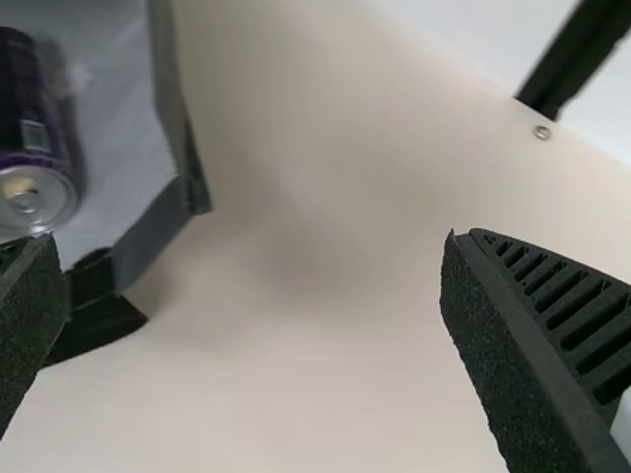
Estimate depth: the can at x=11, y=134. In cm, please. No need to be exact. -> 30 centimetres
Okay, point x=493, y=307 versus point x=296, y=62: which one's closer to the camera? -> point x=493, y=307
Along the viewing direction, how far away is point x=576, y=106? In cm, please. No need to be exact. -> 45 centimetres
